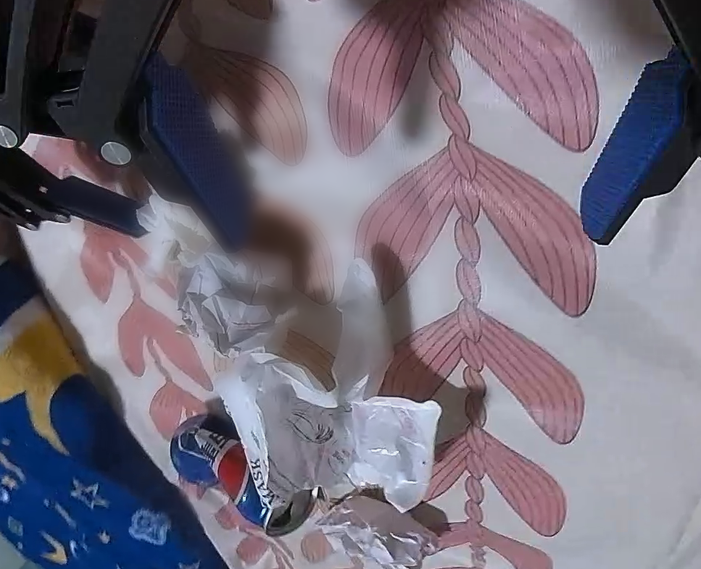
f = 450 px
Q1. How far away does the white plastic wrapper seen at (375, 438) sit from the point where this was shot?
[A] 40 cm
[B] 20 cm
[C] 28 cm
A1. B

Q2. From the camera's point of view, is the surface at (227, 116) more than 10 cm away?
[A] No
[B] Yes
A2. B

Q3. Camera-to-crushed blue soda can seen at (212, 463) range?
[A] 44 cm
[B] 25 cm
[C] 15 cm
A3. B

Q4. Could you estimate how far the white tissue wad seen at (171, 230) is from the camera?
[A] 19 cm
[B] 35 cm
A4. A

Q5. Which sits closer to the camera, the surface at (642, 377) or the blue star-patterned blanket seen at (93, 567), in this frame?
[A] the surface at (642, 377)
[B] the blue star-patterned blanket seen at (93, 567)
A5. A

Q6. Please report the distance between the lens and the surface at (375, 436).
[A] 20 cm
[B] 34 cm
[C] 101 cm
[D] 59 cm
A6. A

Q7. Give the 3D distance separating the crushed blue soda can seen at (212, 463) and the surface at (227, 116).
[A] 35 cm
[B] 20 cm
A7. B

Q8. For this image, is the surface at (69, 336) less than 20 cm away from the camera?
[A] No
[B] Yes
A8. A

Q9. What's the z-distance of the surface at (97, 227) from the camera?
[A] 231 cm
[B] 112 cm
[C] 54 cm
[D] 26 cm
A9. D

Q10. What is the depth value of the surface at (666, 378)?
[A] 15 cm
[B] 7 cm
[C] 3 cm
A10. A

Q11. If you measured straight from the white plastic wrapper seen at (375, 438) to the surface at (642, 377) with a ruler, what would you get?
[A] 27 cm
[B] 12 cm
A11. B

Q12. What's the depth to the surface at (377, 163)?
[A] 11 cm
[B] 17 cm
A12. B

